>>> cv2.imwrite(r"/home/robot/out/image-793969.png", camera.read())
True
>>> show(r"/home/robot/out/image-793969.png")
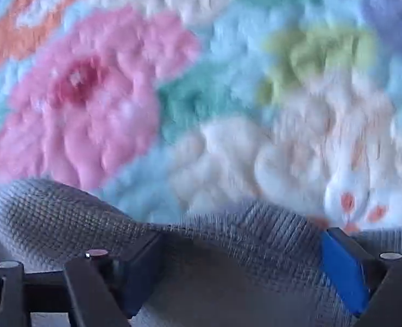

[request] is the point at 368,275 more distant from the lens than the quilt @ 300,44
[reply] no
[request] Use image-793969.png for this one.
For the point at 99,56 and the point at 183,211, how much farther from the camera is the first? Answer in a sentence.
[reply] Taking the point at 183,211 as the reference, the point at 99,56 is farther away by 3.5 inches.
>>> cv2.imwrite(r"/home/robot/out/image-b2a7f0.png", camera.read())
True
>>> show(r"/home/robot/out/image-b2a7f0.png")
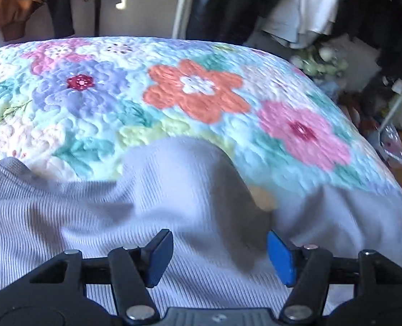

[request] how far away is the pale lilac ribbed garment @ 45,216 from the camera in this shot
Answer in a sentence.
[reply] The depth of the pale lilac ribbed garment @ 45,216 is 8.0 inches.
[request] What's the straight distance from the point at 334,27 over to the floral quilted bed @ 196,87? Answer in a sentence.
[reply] Between the point at 334,27 and the floral quilted bed @ 196,87, the distance is 33.5 inches.
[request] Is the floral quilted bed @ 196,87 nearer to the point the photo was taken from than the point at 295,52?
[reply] yes
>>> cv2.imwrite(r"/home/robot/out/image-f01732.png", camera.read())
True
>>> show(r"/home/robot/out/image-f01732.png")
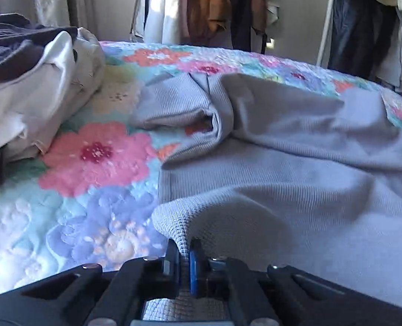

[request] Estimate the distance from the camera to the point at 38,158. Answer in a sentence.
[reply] The camera is separated from the point at 38,158 by 12.6 inches.
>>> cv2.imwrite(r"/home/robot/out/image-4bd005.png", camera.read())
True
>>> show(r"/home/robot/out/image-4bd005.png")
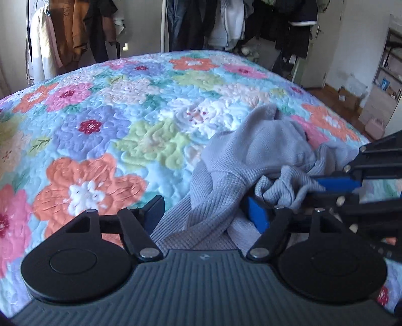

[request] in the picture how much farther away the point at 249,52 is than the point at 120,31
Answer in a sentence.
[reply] The depth of the point at 249,52 minus the depth of the point at 120,31 comes out to 22.8 inches.
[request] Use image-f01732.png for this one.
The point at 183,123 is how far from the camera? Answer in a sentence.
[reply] From where the picture was taken, the point at 183,123 is about 14.6 inches away.
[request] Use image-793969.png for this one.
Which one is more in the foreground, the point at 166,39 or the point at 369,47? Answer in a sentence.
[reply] Of the point at 166,39 and the point at 369,47, the shallower in depth is the point at 369,47.
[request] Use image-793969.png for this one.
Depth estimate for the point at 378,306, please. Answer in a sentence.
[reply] The point at 378,306 has a depth from the camera of 2.7 inches.
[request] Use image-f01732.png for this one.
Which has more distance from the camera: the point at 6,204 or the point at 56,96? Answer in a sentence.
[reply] In terms of distance to the camera, between the point at 56,96 and the point at 6,204 the larger belongs to the point at 56,96.
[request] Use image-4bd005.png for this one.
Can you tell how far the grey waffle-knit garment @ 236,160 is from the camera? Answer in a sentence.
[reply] The range from the camera to the grey waffle-knit garment @ 236,160 is 7.1 inches.
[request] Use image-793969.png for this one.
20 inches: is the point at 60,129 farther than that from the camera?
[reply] no
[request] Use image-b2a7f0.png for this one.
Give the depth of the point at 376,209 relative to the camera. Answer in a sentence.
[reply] The z-distance from the camera to the point at 376,209 is 10.6 inches.
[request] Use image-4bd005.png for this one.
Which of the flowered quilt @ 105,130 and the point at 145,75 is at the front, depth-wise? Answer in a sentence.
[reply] Between the flowered quilt @ 105,130 and the point at 145,75, the one that comes first in depth is the flowered quilt @ 105,130.
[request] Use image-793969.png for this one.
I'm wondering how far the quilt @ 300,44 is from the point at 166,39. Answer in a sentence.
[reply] The distance from the point at 166,39 to the quilt @ 300,44 is 3.5 inches.
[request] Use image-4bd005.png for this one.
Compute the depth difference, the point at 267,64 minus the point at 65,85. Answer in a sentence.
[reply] Subtracting the depth of the point at 65,85 from that of the point at 267,64 gives 47.1 inches.
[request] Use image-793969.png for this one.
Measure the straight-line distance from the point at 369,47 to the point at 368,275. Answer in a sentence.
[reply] The Euclidean distance from the point at 369,47 to the point at 368,275 measures 5.8 inches.
